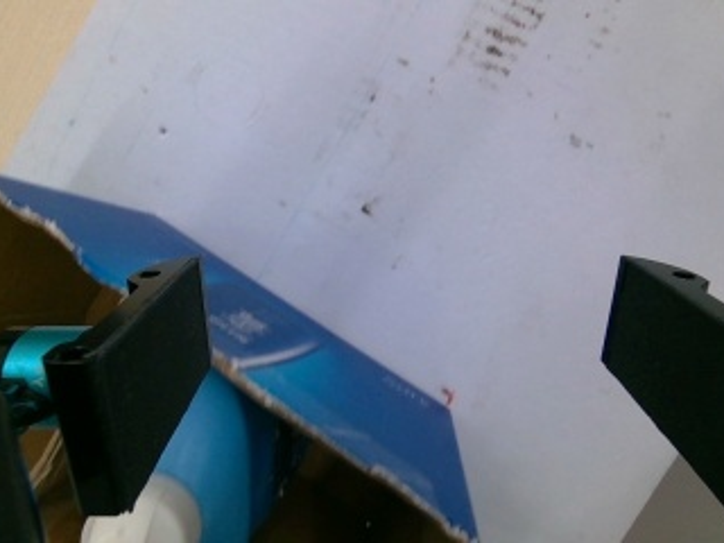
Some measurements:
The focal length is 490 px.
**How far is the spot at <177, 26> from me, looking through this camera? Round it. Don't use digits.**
Thirty-four centimetres

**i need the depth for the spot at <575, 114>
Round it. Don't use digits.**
Thirty-two centimetres

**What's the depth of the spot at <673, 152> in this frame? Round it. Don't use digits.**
Thirty-one centimetres

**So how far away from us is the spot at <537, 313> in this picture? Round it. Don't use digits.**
Thirty-two centimetres

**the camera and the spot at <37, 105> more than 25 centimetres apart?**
Yes

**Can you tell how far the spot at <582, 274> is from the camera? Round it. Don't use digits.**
Thirty-two centimetres

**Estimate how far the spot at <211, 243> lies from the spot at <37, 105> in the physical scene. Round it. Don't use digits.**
Seventeen centimetres

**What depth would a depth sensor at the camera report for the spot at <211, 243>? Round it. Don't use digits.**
Thirty-four centimetres

